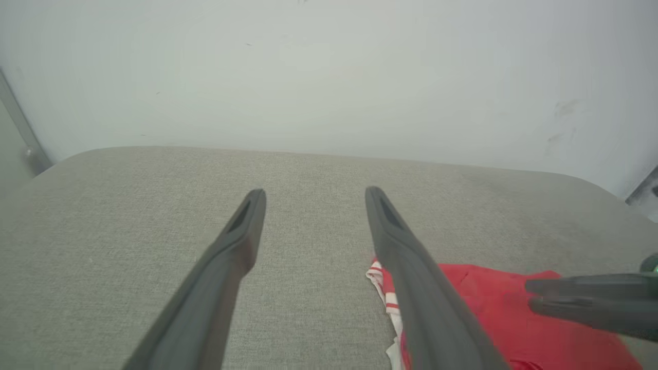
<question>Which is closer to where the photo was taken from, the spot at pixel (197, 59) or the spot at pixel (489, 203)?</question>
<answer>spot at pixel (489, 203)</answer>
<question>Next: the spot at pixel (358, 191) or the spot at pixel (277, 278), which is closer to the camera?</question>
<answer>spot at pixel (277, 278)</answer>
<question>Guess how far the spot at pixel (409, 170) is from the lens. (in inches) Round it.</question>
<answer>19</answer>
